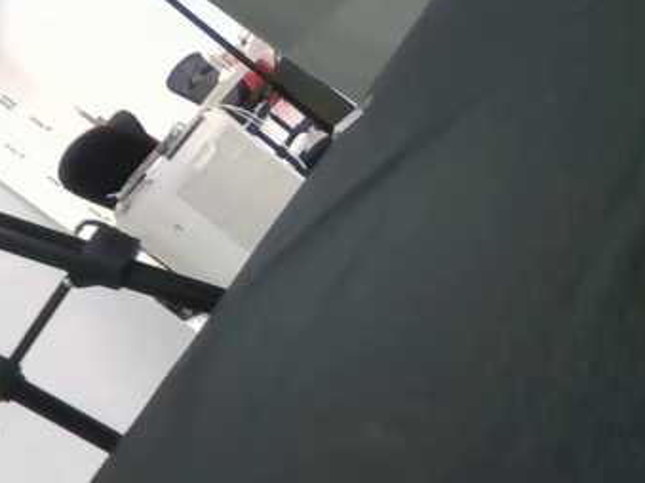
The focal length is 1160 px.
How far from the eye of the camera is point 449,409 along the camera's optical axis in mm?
285

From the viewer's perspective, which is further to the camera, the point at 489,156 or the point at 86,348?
the point at 86,348

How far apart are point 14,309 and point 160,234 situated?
0.51 m

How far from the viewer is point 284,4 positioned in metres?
2.21

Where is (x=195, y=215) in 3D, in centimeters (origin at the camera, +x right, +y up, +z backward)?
(-27.4, 5.7, -254.8)

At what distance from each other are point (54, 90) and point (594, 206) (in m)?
5.37

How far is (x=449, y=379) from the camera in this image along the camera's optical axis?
0.982 ft

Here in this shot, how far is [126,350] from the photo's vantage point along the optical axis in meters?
2.71

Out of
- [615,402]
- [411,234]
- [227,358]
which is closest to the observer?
[615,402]

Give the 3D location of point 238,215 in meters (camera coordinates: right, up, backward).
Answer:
(-0.183, 0.057, -2.582)

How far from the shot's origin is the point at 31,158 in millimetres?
5347

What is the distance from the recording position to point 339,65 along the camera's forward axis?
227.9 cm

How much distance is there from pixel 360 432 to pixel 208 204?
225.0 cm

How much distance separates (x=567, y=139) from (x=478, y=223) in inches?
1.64

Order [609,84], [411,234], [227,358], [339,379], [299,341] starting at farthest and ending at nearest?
[227,358], [299,341], [411,234], [339,379], [609,84]

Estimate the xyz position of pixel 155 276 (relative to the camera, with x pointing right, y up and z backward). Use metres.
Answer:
(-0.111, -0.023, -0.790)

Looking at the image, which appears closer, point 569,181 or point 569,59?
point 569,181

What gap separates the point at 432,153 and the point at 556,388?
0.27 m

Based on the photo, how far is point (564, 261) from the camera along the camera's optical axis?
0.29 meters

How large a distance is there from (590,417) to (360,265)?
25.9cm

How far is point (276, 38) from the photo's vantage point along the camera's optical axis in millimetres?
2276

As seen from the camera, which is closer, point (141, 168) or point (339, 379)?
point (339, 379)

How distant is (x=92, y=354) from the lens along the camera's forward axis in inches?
105.84
